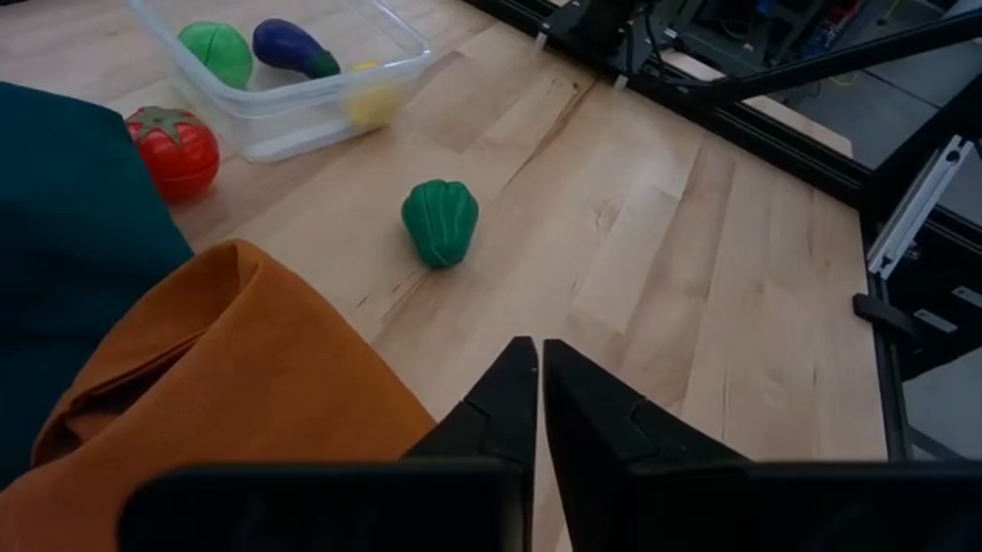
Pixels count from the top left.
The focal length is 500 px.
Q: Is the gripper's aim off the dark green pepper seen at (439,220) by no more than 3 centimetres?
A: no
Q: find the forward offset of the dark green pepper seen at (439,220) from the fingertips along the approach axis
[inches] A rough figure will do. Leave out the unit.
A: 8
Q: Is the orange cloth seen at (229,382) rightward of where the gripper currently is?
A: no
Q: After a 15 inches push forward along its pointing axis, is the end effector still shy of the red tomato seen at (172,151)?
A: no
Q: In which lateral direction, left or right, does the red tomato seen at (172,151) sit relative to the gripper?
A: left
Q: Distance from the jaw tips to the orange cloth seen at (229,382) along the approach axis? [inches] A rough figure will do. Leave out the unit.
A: 2
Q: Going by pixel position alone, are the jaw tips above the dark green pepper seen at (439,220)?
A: no
